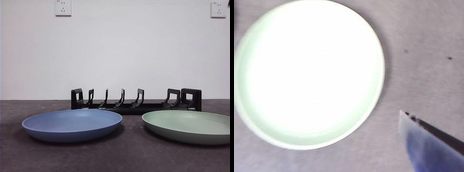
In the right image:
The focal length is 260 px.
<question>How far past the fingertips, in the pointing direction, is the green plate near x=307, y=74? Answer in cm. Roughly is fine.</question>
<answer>Roughly 22 centimetres.</answer>
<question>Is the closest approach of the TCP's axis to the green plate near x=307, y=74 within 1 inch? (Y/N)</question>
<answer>N</answer>
